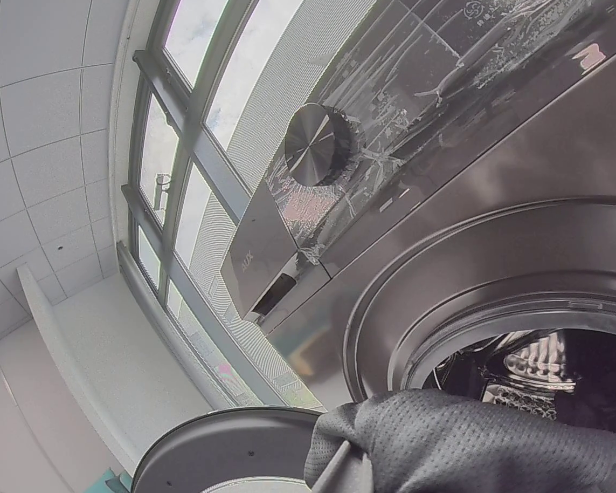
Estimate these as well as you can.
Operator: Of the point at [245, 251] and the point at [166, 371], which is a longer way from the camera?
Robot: point at [166, 371]
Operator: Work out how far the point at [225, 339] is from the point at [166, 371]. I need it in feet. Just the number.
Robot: 4.5
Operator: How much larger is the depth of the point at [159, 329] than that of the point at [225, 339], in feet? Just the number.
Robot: 2.6
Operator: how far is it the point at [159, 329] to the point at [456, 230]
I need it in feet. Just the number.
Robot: 13.1
